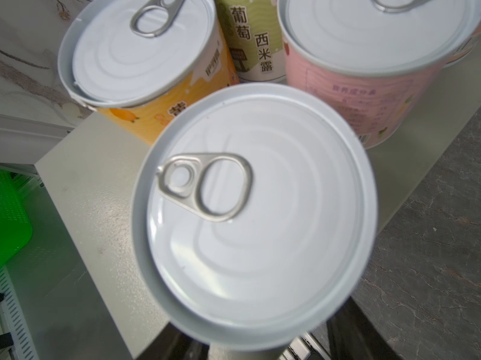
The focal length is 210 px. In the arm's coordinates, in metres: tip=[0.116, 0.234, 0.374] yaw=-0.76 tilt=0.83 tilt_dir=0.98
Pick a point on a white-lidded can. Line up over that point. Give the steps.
White-lidded can: pixel (249, 275)
Spot straight below the gripper: (266, 288)
Offset right in the image ≈ 0.003 m
Offset up in the image ≈ 0.010 m
Image right, in the arm's axes = (cos(yaw), sin(yaw)) = (cos(-0.76), sin(-0.76)) = (0.725, -0.689)
Image up, in the arm's axes = (-sin(yaw), cos(yaw)) = (0.689, 0.725)
Move = offset right · image right + offset up · image up = 0.003 · (0.725, -0.689) + 0.010 · (0.689, 0.725) = (0.009, 0.005) m
Target = tip + move = (0.116, 0.234) + (0.009, 0.005) = (0.125, 0.239) m
Distance to move = √(0.009² + 0.005²) = 0.010 m
Already lined up (within 0.02 m)? 0.010 < 0.02, so yes
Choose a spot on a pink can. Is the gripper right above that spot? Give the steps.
Pink can: pixel (366, 56)
Spot straight below the gripper: (266, 288)
Offset right in the image ≈ 0.045 m
Offset up in the image ≈ 0.079 m
Image right, in the arm's axes = (cos(yaw), sin(yaw)) = (cos(-0.76), sin(-0.76)) = (0.725, -0.689)
Image up, in the arm's axes = (-sin(yaw), cos(yaw)) = (0.689, 0.725)
Move = offset right · image right + offset up · image up = 0.045 · (0.725, -0.689) + 0.079 · (0.689, 0.725) = (0.087, 0.026) m
Target = tip + move = (0.116, 0.234) + (0.087, 0.026) = (0.203, 0.260) m
Distance to move = √(0.087² + 0.026²) = 0.091 m
Lined up (within 0.02 m)? 0.091 ≥ 0.02, so no
